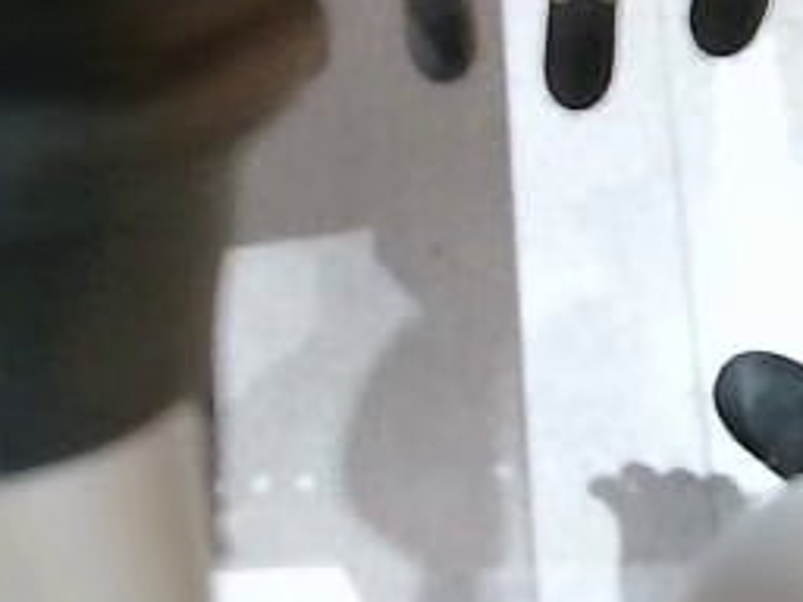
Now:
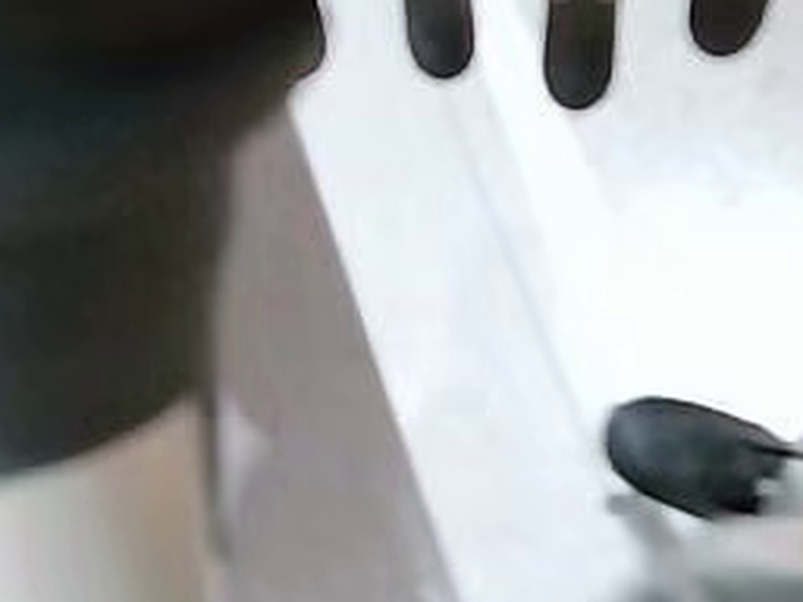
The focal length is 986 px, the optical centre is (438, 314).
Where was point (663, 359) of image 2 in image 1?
[802, 321]
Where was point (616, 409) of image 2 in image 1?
[724, 360]
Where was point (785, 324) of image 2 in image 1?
out of view
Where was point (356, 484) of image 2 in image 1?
[460, 348]
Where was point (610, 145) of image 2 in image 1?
out of view
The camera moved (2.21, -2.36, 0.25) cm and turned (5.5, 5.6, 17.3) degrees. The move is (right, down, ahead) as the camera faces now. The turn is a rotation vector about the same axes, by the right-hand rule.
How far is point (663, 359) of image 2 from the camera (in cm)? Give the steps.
Same point in image 1: (802, 321)
Lens distortion: small
Without the rotation = (802, 321) rotated by (-5.5, -5.6, -17.3) degrees = (697, 322)
Shift in y = 322 - 359 = -37 px
Pixels from centre = 322 - 314 = 8 px
Depth = (focal length × move down - pixels from centre × move ahead) / shift = (986 × (-2.36) - 8 × 0.25) / (-37) = (-2326.96 - 2) / (-37) = -2328.96 / (-37) = 62.9 cm
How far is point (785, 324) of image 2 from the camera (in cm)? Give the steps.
Same point in image 1: out of view, so can't triangulate
Depth ≈ 62.4 cm
